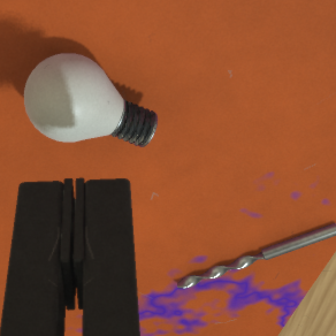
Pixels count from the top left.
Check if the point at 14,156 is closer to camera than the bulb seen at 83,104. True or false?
false

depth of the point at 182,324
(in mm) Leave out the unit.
335

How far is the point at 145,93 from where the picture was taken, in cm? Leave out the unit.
23

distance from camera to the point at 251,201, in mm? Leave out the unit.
276

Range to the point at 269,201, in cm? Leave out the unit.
28

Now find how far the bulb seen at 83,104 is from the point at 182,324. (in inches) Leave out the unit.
7

